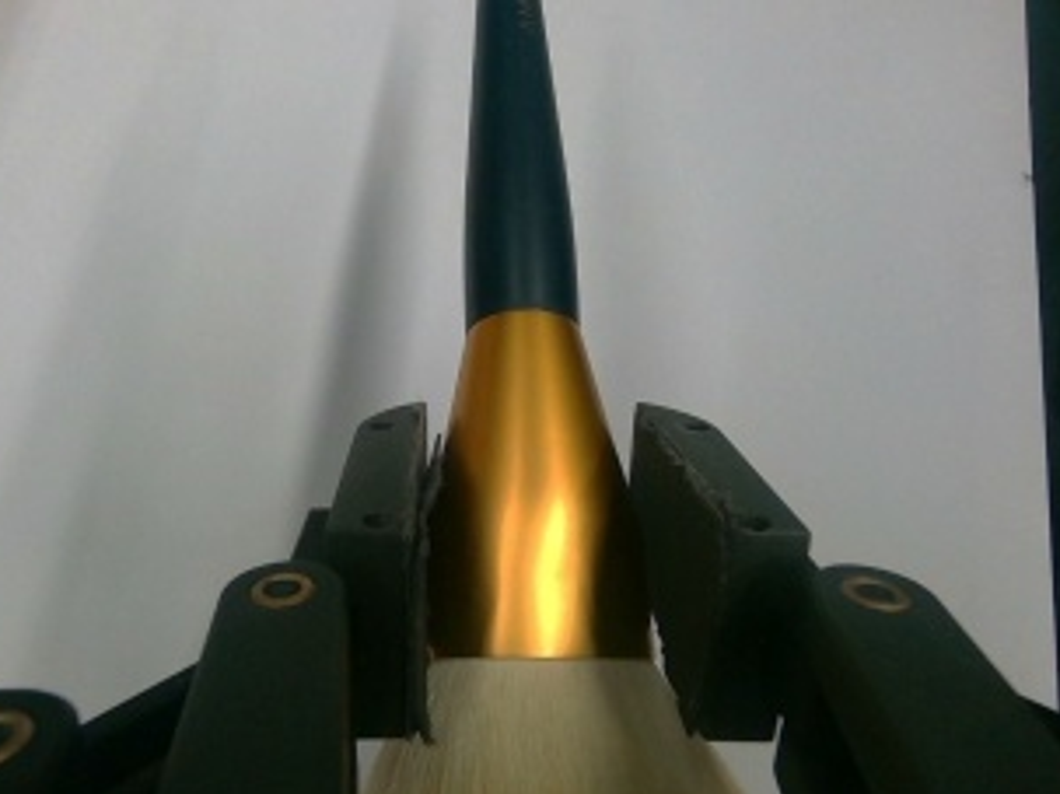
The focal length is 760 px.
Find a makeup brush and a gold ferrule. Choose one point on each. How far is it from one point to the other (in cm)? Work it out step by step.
Makeup brush: at (561, 757), depth ≈ 6.5 cm
Gold ferrule: at (533, 543), depth ≈ 7.7 cm
Difference in the image plane ≈ 1.7 cm
Depth difference = 7.7 - 6.5 = 1.2 cm
Straight-line distance = sqrt(difference in the image plane^2 + depth difference^2) = sqrt(1.7^2 + 1.2^2) = 2.1 cm
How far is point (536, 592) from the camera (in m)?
0.075
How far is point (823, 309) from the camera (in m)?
0.209
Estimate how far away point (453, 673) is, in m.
0.073
